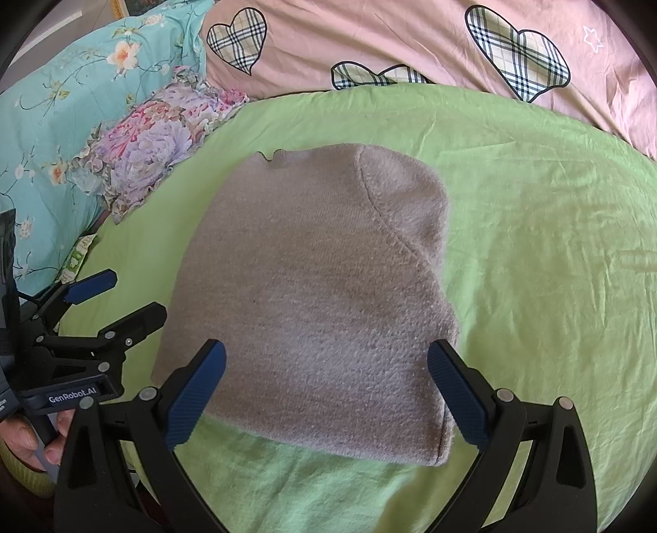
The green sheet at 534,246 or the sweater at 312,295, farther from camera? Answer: the green sheet
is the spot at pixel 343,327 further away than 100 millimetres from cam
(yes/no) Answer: yes
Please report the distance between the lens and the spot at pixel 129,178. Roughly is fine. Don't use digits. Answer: four hundred nine millimetres
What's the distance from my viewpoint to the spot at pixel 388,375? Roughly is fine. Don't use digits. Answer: one hundred thirty-eight millimetres
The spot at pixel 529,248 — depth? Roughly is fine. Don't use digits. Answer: one hundred ninety-three millimetres
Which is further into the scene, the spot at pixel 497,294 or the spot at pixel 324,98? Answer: the spot at pixel 324,98
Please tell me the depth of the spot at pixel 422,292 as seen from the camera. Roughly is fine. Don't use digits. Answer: one hundred forty-one millimetres
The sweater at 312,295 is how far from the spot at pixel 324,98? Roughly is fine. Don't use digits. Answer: four hundred fifty-two millimetres
